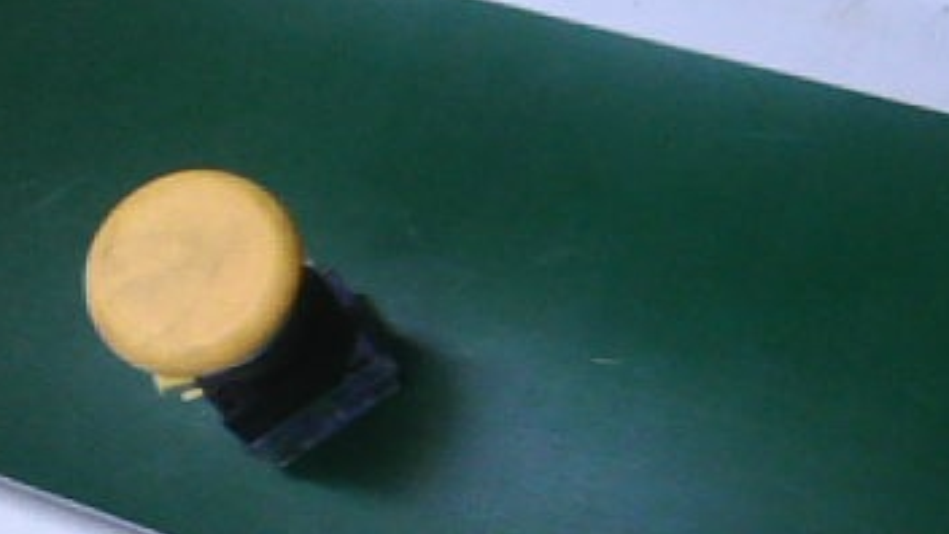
For a two-finger grasp, how wide is the yellow button? Reply in plain English.
Answer: Probably around 3.6 cm.
